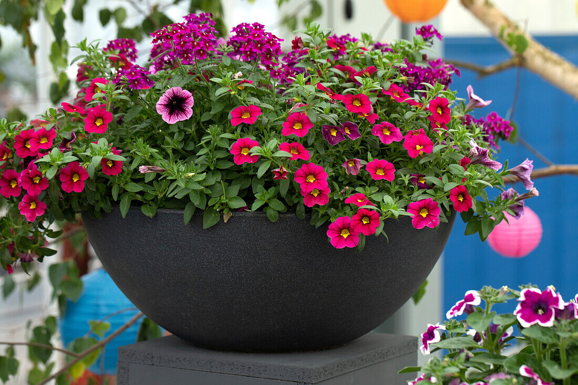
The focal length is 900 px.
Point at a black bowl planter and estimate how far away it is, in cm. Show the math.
Position in the image: (261, 277)
Edges: (105, 269), (421, 283)
Apparent size = √((421 - 105)² + (283 - 269)²) = 316 px
Real size ≈ 35.0 cm
Distance = focal length · real size / apparent size = 900 · 35.0 / 316 = 99.7 cm
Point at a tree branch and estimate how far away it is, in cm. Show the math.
Position in the image: (93, 348)
Edges: (38, 384), (142, 313)
Apparent size = √((142 - 38)² + (384 - 313)²) = 126 px
Real size ≈ 20.4 cm
Distance = focal length · real size / apparent size = 900 · 20.4 / 126 = 145.7 cm
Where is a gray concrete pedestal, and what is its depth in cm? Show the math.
Position in the image: (267, 367)
Edges: (120, 367), (415, 362)
Apparent size = √((415 - 120)² + (367 - 362)²) = 295 px
Real size ≈ 34.5 cm
Distance = focal length · real size / apparent size = 900 · 34.5 / 295 = 105.3 cm
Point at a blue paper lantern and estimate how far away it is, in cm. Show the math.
Position in the image: (96, 310)
Edges: (93, 271), (108, 374)
Apparent size = √((108 - 93)² + (374 - 271)²) = 104 px
Real size ≈ 20.1 cm
Distance = focal length · real size / apparent size = 900 · 20.1 / 104 = 173.9 cm
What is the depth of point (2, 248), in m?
1.055
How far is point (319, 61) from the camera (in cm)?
104.6
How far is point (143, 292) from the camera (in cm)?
102.3
